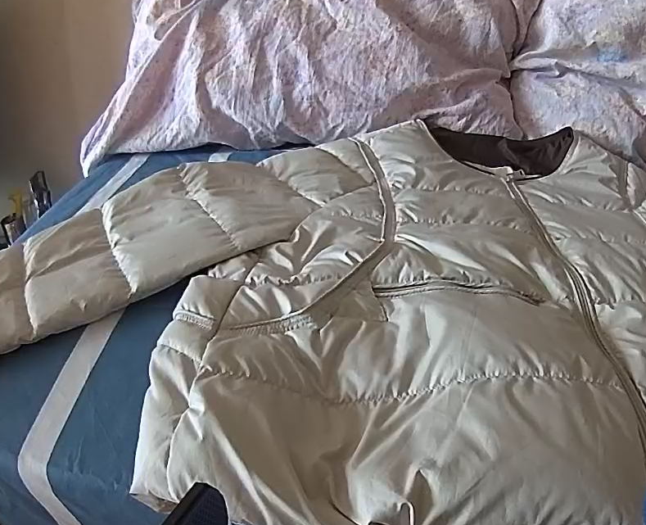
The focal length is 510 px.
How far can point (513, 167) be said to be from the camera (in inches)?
23.35

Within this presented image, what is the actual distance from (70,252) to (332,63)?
1.291 ft

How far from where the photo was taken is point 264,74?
25.36 inches

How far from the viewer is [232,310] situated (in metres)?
0.34

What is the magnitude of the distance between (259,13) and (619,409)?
2.153 ft

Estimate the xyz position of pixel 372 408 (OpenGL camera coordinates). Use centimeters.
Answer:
(2.8, -8.3, -28.0)

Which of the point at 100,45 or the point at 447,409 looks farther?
the point at 100,45

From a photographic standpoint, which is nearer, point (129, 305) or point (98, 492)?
point (98, 492)

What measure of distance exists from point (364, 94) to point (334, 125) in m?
0.06

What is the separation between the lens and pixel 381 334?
325 mm

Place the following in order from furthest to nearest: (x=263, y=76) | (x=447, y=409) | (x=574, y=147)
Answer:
(x=263, y=76)
(x=574, y=147)
(x=447, y=409)

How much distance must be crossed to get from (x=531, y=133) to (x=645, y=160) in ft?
0.58

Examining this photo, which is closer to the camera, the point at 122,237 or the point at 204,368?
the point at 204,368

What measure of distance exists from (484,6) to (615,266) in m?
0.43

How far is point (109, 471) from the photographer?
0.890ft

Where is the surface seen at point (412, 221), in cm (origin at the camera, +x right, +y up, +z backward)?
(7.9, 3.7, -44.7)

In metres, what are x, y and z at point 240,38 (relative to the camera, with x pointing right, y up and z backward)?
(-0.128, 0.312, -0.652)

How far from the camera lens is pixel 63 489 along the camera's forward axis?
0.27 meters

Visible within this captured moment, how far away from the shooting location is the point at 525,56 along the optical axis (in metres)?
0.64

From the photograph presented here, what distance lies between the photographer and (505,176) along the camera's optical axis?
1.868 feet

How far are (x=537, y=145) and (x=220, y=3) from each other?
50.1cm

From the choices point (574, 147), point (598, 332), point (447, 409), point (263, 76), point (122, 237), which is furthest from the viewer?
point (263, 76)

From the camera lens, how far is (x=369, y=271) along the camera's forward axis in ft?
1.24
